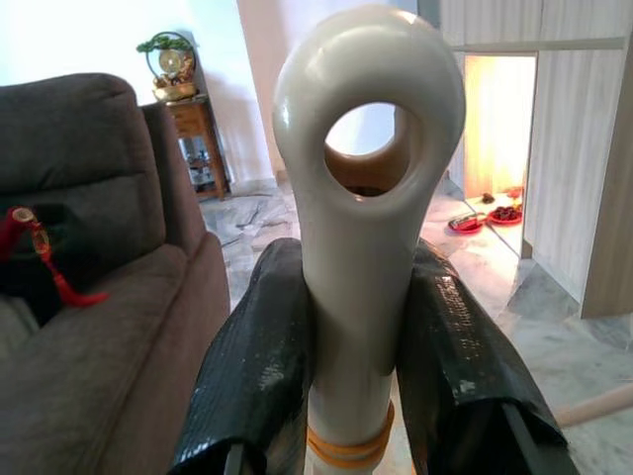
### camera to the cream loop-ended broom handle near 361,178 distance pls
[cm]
7.6 centimeters

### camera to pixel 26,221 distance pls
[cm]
62.0 centimeters

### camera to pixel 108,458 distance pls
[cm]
51.8 centimeters

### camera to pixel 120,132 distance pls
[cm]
87.7 centimeters

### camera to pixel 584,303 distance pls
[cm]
124.7 centimeters

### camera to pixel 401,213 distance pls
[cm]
6.2 centimeters

